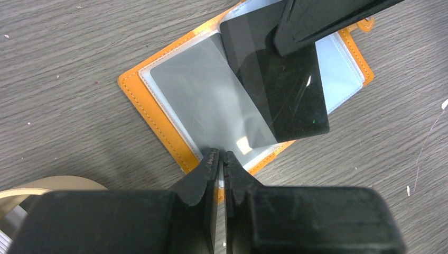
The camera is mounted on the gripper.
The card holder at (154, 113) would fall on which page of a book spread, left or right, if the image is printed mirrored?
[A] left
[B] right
[B] right
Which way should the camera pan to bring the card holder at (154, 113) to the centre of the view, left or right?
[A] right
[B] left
[B] left
